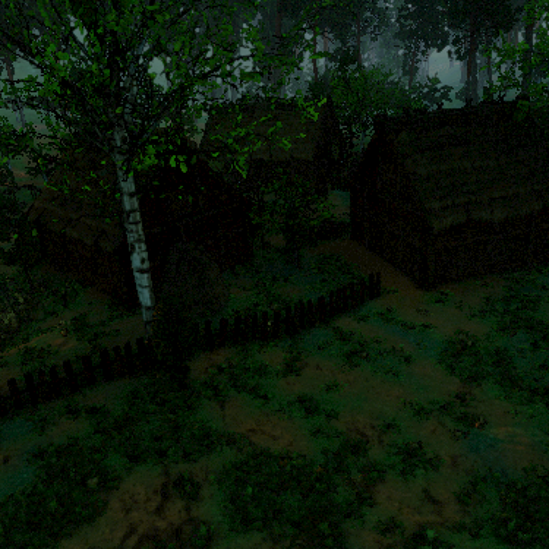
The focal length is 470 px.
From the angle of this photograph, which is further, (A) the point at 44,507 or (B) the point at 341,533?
(A) the point at 44,507

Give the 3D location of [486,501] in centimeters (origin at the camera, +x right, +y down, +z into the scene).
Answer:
(514, 550, 1212)

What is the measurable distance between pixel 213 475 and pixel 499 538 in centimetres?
683

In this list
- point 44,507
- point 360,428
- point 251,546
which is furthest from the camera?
point 360,428

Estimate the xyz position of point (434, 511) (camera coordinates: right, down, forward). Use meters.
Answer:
(3.84, 5.74, 12.04)

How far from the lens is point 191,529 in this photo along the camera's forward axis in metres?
11.1

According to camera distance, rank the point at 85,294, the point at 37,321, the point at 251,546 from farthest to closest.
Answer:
1. the point at 85,294
2. the point at 37,321
3. the point at 251,546

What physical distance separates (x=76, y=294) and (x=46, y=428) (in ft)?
42.2

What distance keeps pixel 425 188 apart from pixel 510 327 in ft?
23.8

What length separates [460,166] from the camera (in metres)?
23.2

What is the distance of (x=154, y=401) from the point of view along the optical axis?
1557 centimetres

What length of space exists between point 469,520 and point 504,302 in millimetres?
12148

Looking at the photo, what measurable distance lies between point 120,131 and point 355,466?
40.5 feet

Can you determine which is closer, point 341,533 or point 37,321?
point 341,533

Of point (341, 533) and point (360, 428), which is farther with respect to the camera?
point (360, 428)

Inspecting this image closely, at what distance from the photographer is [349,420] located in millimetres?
15417

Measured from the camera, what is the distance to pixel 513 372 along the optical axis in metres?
17.0

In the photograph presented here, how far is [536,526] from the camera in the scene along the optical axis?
11.2m

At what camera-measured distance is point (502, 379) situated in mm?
16705

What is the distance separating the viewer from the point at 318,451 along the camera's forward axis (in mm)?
14106

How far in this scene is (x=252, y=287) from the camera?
24647mm

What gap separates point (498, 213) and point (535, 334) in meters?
6.34

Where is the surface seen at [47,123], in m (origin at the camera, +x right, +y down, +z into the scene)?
(-7.49, -4.97, 14.73)
